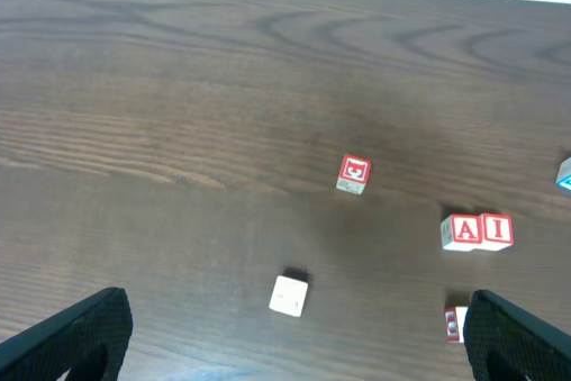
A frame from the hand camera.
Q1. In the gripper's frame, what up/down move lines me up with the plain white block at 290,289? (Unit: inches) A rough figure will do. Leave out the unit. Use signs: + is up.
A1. -7

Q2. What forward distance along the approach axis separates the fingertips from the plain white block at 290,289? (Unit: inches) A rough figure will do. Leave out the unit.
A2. 8

